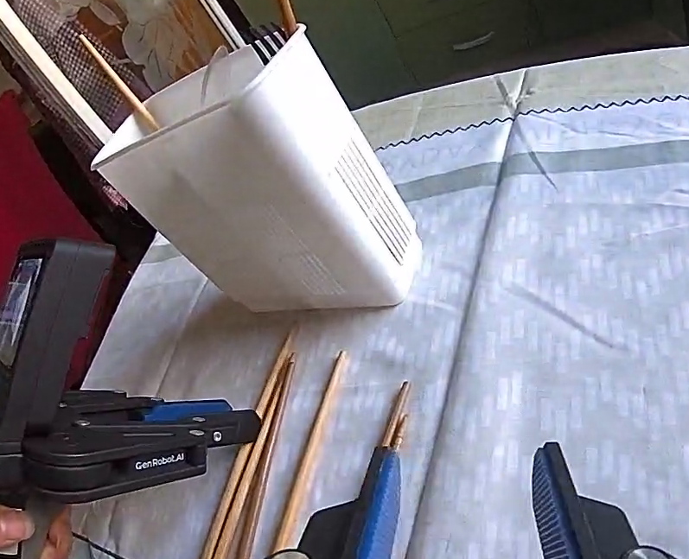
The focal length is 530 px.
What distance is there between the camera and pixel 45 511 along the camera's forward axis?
0.20 metres

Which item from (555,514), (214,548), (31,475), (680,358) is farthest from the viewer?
(214,548)

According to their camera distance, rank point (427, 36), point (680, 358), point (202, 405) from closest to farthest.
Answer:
point (680, 358) → point (202, 405) → point (427, 36)

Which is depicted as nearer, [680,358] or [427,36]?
[680,358]

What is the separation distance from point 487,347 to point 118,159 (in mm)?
217

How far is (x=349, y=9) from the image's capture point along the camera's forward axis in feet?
5.18

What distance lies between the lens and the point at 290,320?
0.35 metres

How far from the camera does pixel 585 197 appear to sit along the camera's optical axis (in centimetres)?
28.4

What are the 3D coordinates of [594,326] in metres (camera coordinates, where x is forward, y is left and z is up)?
(0.233, -0.118, -0.021)

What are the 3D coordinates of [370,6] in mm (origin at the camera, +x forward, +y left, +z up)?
(1569, -43, 884)

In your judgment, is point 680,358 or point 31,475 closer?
point 31,475

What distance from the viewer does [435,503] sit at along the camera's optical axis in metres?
0.22

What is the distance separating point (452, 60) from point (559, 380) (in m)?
1.70

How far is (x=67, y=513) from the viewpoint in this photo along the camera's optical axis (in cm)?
22.0

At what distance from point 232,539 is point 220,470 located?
0.05 m

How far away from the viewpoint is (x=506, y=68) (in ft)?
5.60

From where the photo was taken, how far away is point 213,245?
312mm

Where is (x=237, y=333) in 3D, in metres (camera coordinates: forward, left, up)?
(0.376, 0.077, -0.037)

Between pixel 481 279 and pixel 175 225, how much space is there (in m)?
0.18

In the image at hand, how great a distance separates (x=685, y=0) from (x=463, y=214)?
1.39 metres

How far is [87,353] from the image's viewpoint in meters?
1.18

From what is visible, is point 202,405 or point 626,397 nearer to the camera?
point 626,397

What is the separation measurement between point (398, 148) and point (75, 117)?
74.7 cm
